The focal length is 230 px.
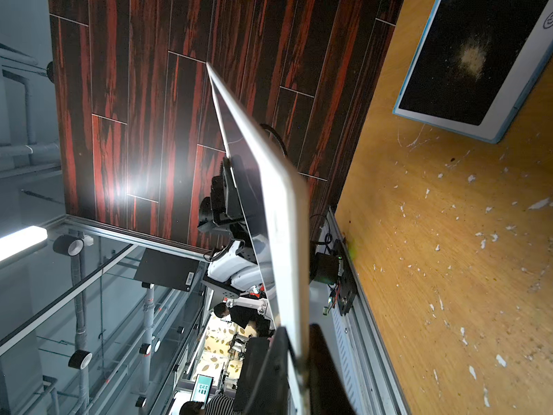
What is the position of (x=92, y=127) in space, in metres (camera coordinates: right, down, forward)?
(-0.590, -0.242, 0.782)

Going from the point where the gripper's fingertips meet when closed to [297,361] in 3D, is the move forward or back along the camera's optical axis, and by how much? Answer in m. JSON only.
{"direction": "back", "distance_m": 0.018}

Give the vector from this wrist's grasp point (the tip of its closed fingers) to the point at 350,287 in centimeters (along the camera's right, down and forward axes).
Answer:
(14.1, 9.5, 35.2)

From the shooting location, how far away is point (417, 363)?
0.250m

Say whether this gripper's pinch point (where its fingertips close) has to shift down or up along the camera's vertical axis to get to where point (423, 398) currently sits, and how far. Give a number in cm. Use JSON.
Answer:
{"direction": "down", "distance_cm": 13.2}

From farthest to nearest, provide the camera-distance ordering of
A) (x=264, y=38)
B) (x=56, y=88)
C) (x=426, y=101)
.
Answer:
(x=56, y=88), (x=264, y=38), (x=426, y=101)

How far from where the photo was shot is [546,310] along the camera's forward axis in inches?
5.64

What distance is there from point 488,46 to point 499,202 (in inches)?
6.82

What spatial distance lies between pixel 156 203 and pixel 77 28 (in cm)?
50.8

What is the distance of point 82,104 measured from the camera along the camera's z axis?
2.494 feet

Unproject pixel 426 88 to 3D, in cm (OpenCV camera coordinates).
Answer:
(23.8, -17.5, 35.2)

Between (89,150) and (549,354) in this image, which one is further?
(89,150)

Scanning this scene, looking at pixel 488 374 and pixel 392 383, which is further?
pixel 392 383

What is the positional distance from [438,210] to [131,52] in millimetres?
856

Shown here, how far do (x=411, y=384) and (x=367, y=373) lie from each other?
98 mm

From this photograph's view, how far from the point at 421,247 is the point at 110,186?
962 mm

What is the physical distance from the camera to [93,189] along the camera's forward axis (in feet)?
2.831

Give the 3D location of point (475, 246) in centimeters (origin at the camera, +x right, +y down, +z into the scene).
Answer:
(18.7, 3.4, 20.7)

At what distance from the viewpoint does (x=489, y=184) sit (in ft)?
0.674

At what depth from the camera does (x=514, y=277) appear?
0.549 ft

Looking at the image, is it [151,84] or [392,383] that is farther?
[151,84]

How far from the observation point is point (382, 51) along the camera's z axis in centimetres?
64.2

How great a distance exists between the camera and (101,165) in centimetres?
82.7

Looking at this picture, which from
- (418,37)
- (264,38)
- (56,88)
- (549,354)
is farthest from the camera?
(56,88)

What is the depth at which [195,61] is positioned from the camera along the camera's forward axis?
0.689m

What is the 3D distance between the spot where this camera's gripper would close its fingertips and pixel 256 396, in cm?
3.4

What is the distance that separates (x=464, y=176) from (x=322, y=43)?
0.580m
